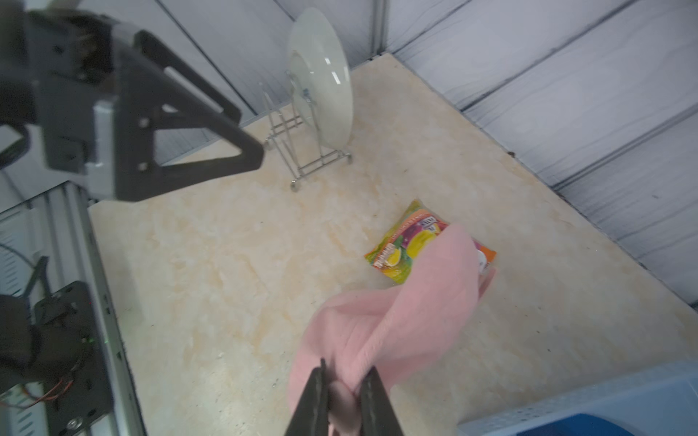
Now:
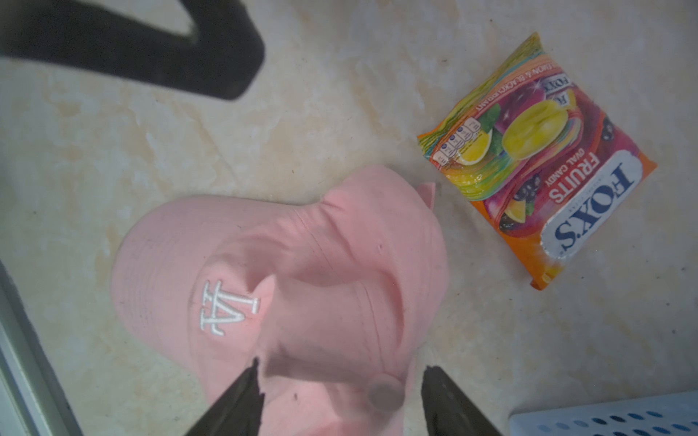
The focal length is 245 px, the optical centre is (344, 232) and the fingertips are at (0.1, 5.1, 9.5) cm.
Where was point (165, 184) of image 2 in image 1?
[228, 298]
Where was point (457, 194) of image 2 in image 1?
[392, 282]
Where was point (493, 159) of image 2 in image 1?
[404, 261]
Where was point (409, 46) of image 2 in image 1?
[356, 211]
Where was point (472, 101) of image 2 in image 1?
[390, 234]
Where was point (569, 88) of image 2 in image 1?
[435, 222]
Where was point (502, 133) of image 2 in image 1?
[405, 248]
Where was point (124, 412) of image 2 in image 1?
out of view
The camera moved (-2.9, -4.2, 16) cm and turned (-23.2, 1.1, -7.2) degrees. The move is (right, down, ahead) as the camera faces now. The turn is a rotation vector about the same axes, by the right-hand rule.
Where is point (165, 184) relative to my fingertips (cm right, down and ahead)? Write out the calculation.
Same point in image 1: (228, 298)
Lens distortion: small
Corrected for the turn = (228, 298) rotated by (23.2, -1.1, 7.2) degrees = (223, 182)
Parallax in x = 223 - 165 = 58 px
Pixels from centre = 223 - 344 = -121 px
Depth = (focal length * move right - pixels from centre * move ahead) / parallax = (245 * (-2.9) - (-121) * 16) / 58 = (-710.5 - (-1936)) / 58 = 1225.5 / 58 = 21.1 cm
Right of the camera: about -15.4 cm
Down from the camera: about -3.9 cm
Offset = (right, down, depth) - fingertips = (-15.4, -3.9, 21.1) - (0.1, 5.1, 9.5) = (-15.5, -9.0, 11.6) cm
Between the fingers? no
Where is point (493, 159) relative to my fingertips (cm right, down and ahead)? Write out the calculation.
Same point in image 1: (404, 261)
Lens distortion: small
Corrected for the turn = (404, 261) rotated by (23.2, -1.1, 7.2) degrees = (403, 167)
Parallax in x = 403 - 493 = -90 px
Pixels from centre = 403 - 344 = 59 px
Depth = (focal length * move right - pixels from centre * move ahead) / parallax = (245 * (-2.9) - 59 * 16) / (-90) = (-710.5 - 944) / (-90) = -1654.5 / (-90) = 18.4 cm
Right of the camera: about 11.3 cm
Down from the camera: about -5.1 cm
Offset = (right, down, depth) - fingertips = (11.3, -5.1, 18.4) - (0.1, 5.1, 9.5) = (11.2, -10.2, 8.9) cm
Between the fingers? no
